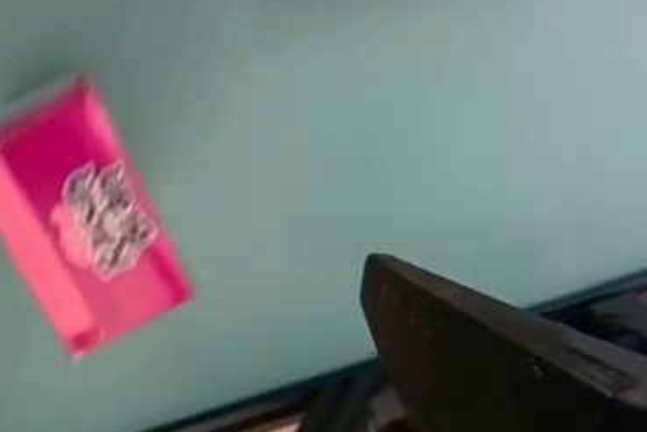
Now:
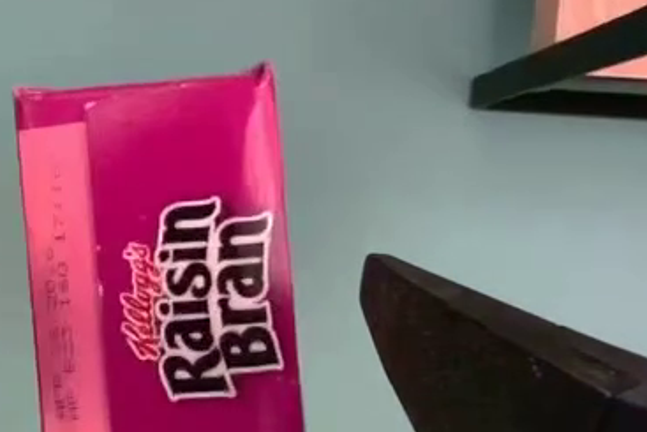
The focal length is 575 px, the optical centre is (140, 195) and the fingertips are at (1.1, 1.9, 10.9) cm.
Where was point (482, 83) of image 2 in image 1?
out of view
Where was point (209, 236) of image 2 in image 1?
[94, 184]
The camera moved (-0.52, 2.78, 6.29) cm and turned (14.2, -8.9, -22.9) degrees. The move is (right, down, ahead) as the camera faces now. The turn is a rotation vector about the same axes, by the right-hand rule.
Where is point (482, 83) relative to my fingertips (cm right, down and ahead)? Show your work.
In image 1: out of view, so can't triangulate
Depth ≈ 18.5 cm
Right of the camera = (x - centre x) * depth / focal length = (482 - 140) * 18.5 / 575 = 11.0 cm
Down from the camera = (y - centre y) * depth / focal length = (83 - 195) * 18.5 / 575 = -3.6 cm
Offset = (right, down, depth) - fingertips = (11.0, -3.6, 18.5) - (1.1, 1.9, 10.9) = (9.9, -5.5, 7.6) cm
Between the fingers? no
